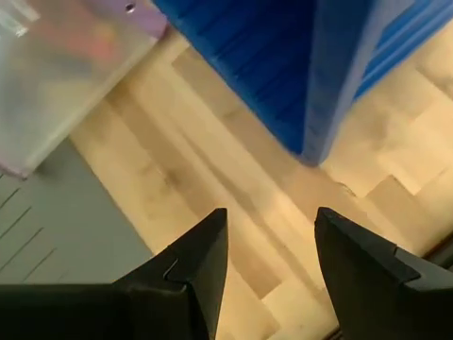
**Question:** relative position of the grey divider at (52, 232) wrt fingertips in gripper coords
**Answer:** Head 9.4 inches left, 5.4 inches down and 8.3 inches forward.

